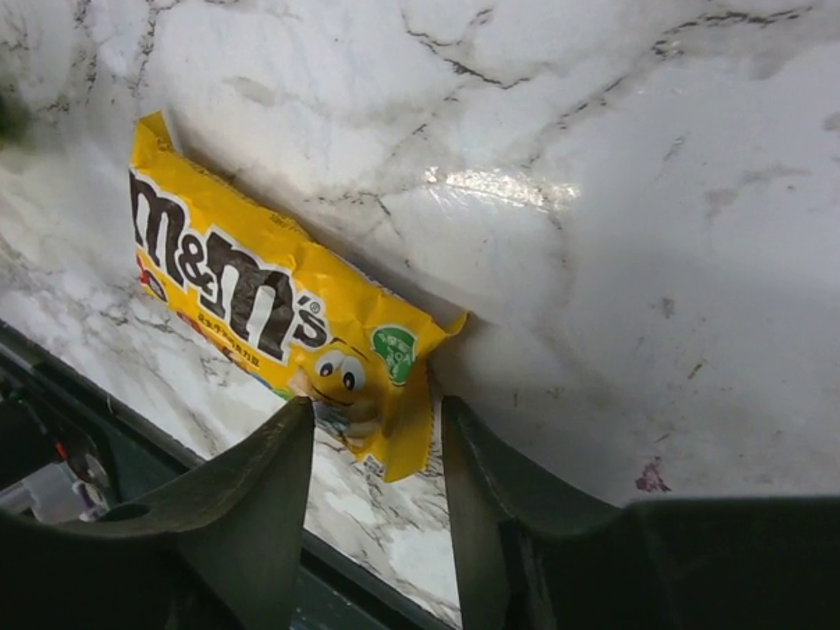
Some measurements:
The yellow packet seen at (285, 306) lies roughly 3.7 centimetres from the fingertips.
